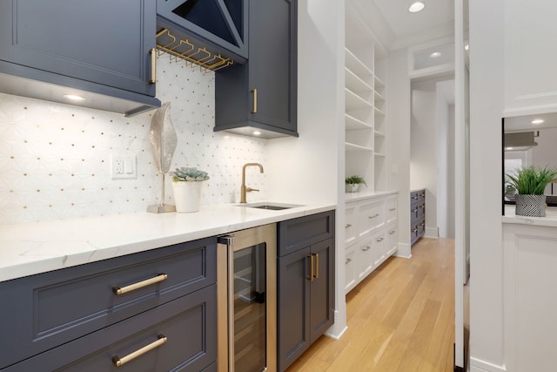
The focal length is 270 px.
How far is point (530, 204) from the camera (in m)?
1.366
